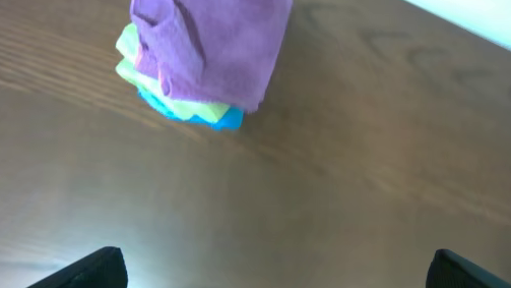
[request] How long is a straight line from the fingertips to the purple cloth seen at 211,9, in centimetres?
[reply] 32.7
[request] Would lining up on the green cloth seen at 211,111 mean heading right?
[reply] nope
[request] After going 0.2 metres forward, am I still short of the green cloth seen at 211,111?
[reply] yep
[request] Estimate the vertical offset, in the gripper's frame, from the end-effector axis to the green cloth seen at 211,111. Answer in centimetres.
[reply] 6.9 down
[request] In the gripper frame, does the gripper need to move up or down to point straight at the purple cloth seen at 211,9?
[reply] up
